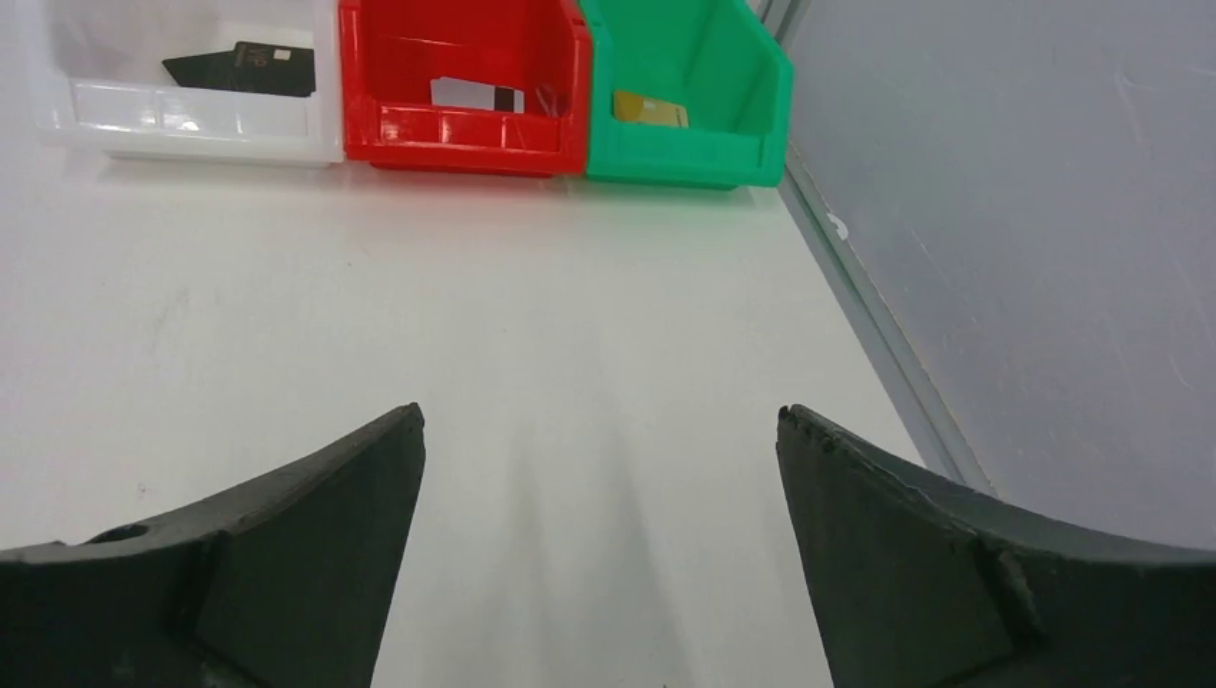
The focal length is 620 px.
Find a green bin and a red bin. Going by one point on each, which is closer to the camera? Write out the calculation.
Green bin: pixel (674, 161), depth: about 34.8 cm
Red bin: pixel (466, 146), depth: about 31.2 cm
Compare the depths: 31.2 < 34.8
Closer to the camera: red bin
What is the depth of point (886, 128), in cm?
43.3
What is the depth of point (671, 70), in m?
0.460
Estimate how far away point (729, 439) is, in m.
0.276
